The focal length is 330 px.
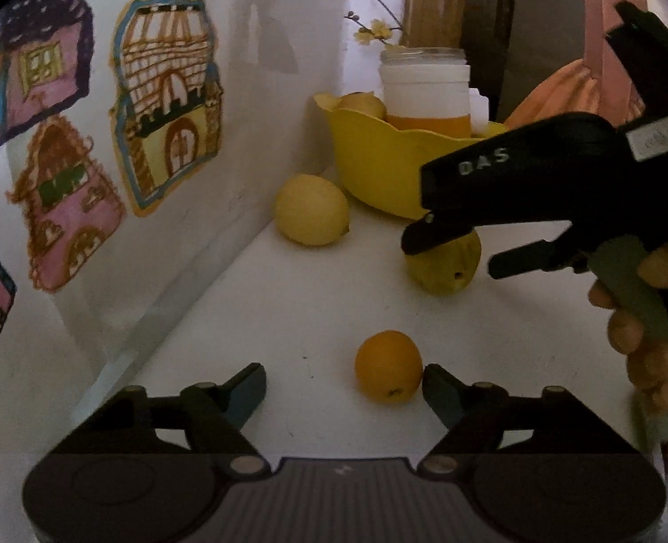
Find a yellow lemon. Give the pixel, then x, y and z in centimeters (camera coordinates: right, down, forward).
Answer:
(312,210), at (-1.6, -4.4, 23.6)

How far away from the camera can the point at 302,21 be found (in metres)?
0.228

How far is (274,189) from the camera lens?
0.898ft

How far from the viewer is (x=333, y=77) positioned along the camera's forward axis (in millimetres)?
325

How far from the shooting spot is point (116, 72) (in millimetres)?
91

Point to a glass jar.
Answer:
(423, 57)

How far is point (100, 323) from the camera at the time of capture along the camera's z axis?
4.47 inches

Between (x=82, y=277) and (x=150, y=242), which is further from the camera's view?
(x=150, y=242)

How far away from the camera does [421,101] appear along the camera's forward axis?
244 mm

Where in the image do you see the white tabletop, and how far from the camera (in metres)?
[297,301], 0.209 metres

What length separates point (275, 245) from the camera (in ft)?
0.841

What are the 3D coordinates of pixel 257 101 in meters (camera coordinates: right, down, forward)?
(-0.055, -0.121, 0.207)

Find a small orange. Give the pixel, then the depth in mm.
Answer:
[389,366], 143 mm

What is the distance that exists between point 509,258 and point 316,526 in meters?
0.207

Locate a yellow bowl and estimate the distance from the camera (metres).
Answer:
(377, 168), 0.261 metres

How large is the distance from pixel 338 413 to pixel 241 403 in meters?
0.053

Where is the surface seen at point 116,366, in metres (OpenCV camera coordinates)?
(-0.109, 0.045, 0.132)

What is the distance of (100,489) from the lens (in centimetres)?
4.0

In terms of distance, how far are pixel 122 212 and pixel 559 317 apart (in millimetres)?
287

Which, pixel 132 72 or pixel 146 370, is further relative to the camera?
pixel 146 370

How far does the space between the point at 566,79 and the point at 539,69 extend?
0.058 m

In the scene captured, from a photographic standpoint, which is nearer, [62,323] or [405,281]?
[62,323]
